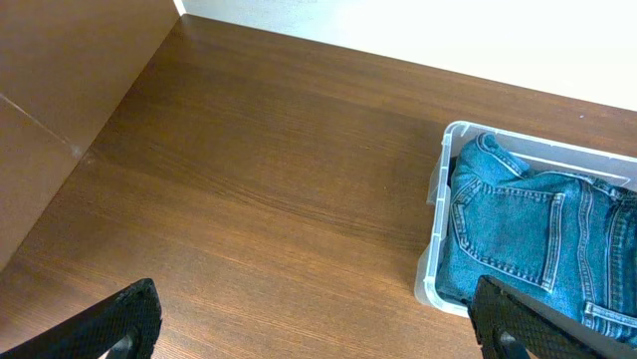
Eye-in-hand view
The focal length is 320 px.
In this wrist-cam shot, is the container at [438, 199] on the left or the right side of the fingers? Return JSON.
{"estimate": "right"}
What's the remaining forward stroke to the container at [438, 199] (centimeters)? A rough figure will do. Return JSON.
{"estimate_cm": 31}
